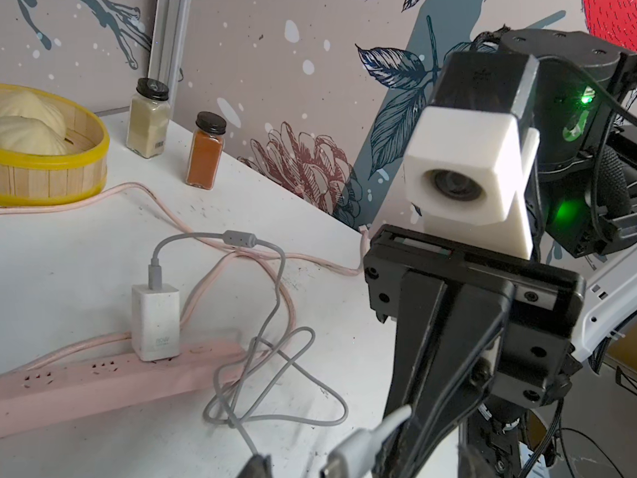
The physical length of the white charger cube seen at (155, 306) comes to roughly 5.8 centimetres.
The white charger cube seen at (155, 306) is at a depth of 32.1 centimetres.
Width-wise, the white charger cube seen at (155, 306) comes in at 4.0 centimetres.
